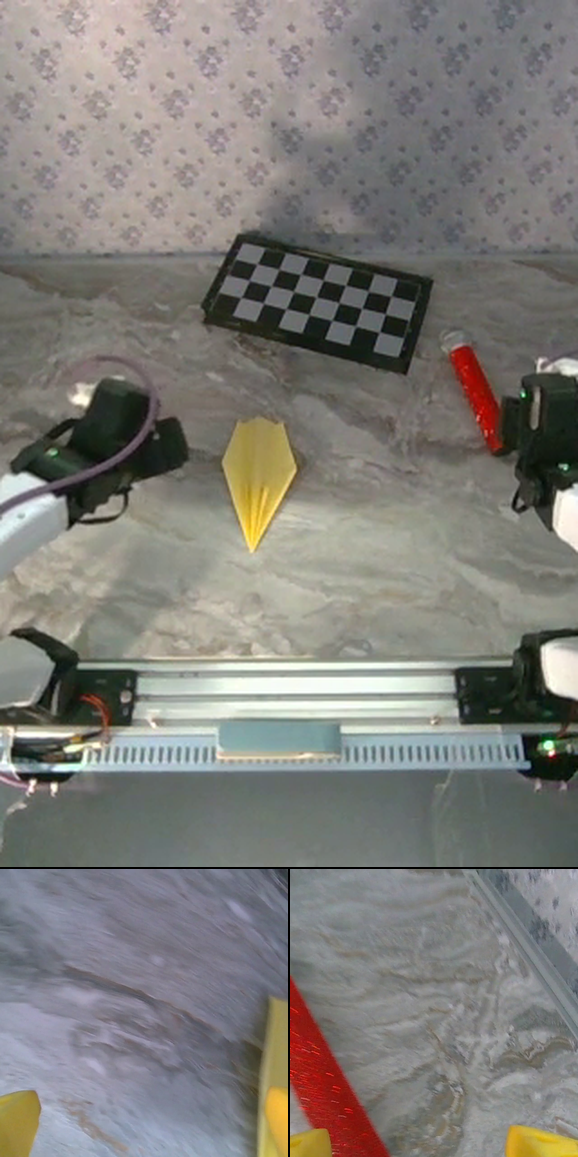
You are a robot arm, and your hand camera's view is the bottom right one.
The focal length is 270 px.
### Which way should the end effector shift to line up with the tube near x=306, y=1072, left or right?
I'd say left.

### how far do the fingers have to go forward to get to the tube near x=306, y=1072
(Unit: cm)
Roughly 9.4 cm ahead of the tips.

